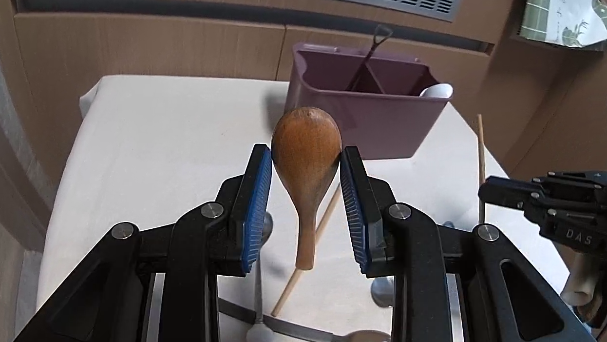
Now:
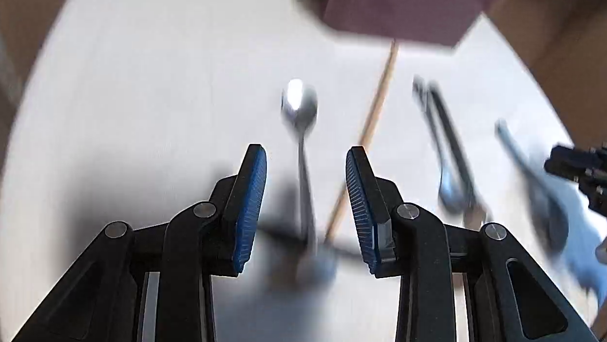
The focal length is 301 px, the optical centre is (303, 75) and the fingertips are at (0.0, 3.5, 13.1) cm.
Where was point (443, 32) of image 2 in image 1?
[401, 139]
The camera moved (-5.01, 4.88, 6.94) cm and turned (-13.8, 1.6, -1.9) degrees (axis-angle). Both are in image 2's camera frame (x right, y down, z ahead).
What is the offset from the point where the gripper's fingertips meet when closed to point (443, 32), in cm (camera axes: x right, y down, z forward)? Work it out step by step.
Same point in image 1: (401, 139)
Lens distortion: too large to triangulate
Depth by eye: about 30.1 cm
Right of the camera: about 15.3 cm
Down from the camera: about -4.7 cm
Offset = (right, down, depth) - fingertips = (15.3, -4.7, 30.1) - (0.0, 3.5, 13.1) = (15.3, -8.2, 17.0) cm
Would the fingertips close on that exact spot? no
